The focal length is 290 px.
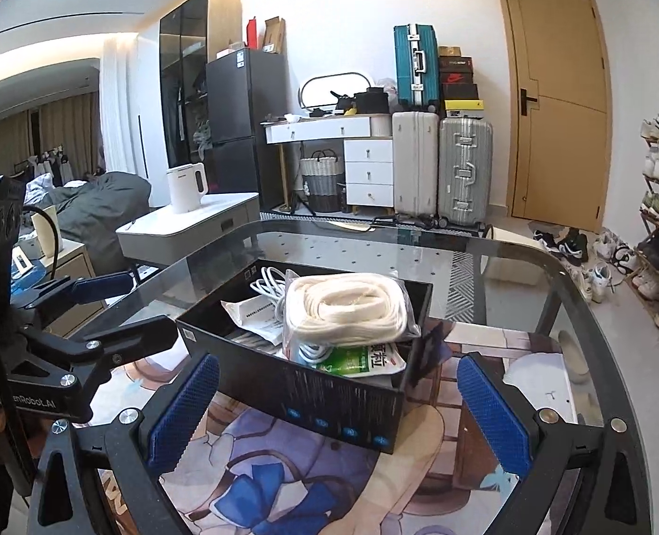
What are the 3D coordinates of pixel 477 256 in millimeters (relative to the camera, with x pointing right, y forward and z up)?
(255, 453, 20)

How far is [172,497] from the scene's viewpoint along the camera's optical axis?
13.0cm

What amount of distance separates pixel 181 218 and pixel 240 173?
4.041 ft

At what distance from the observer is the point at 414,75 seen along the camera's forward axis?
1.482 metres

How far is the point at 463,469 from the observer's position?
0.477 feet

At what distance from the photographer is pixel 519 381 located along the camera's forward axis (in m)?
0.204

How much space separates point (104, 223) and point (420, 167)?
6.585 feet

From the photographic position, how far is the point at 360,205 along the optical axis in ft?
6.762

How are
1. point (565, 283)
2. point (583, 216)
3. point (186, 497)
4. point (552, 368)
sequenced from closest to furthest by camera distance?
point (186, 497), point (552, 368), point (565, 283), point (583, 216)

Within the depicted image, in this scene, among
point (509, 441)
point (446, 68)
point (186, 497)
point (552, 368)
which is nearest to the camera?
point (509, 441)

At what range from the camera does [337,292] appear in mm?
187

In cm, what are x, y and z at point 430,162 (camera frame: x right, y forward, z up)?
(63.6, 167.4, 67.2)

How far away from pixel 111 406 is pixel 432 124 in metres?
1.910

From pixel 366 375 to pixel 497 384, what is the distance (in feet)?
0.344

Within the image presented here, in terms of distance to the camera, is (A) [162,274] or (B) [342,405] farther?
(A) [162,274]

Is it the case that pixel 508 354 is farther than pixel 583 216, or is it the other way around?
pixel 583 216

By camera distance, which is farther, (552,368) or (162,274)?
(162,274)

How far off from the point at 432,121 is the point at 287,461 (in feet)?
6.114

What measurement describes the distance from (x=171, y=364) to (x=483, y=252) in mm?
500

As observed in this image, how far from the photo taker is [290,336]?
0.534ft

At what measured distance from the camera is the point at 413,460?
16.0cm

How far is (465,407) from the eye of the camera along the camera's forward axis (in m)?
0.193

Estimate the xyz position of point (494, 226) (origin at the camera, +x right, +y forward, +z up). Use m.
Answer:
(1.161, 1.806, 0.300)
